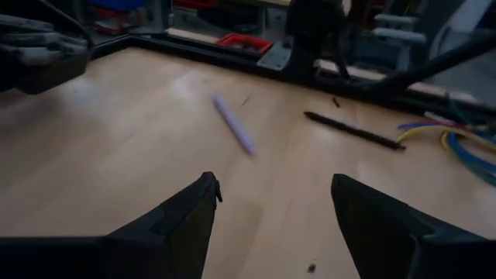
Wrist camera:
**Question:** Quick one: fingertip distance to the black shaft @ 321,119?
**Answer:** 27.9 cm

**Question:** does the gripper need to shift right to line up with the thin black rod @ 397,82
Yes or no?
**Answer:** yes

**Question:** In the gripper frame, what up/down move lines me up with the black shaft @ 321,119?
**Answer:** down 4.0 cm

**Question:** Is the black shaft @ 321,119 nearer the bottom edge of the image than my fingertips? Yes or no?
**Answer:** no

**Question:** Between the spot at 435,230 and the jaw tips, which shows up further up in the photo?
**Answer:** the jaw tips

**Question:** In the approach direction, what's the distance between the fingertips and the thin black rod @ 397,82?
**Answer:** 31.9 cm

